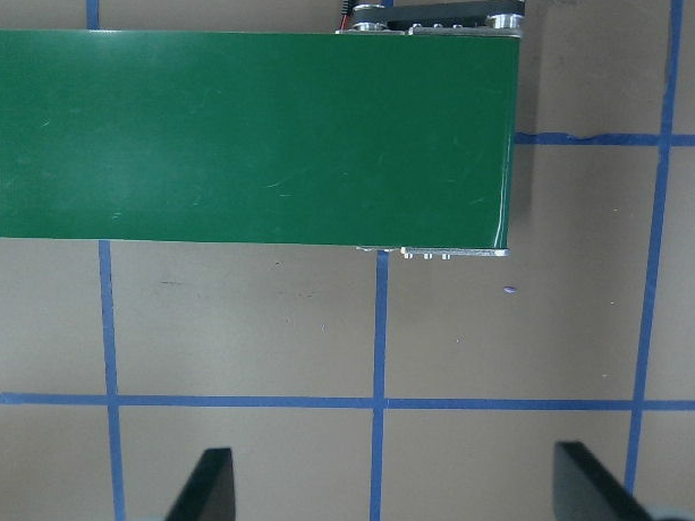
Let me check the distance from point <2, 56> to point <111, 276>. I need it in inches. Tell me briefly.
The direct distance between point <2, 56> and point <111, 276> works out to 7.5in.
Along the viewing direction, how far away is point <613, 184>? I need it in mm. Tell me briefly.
Point <613, 184> sits 452mm from the camera.
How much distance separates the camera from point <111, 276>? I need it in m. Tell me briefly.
The range from the camera to point <111, 276> is 0.471m.
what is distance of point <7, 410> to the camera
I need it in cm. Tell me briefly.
From the lens, point <7, 410> is about 49.3cm away.
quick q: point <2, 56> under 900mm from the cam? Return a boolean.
true
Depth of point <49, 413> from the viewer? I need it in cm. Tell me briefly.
The depth of point <49, 413> is 49.3cm.
